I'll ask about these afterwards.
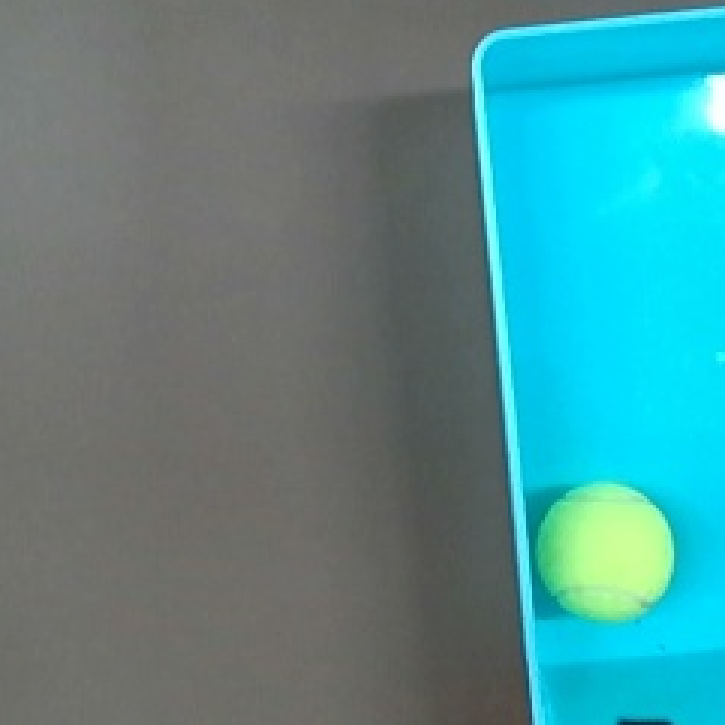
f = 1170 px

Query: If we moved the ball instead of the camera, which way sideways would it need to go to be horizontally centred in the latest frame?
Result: left
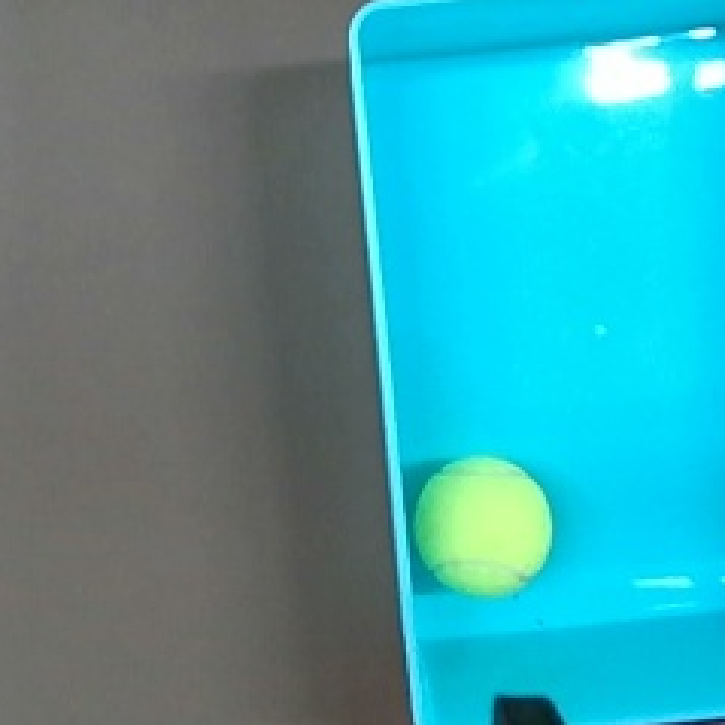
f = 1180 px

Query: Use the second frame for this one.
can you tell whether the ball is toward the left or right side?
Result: right
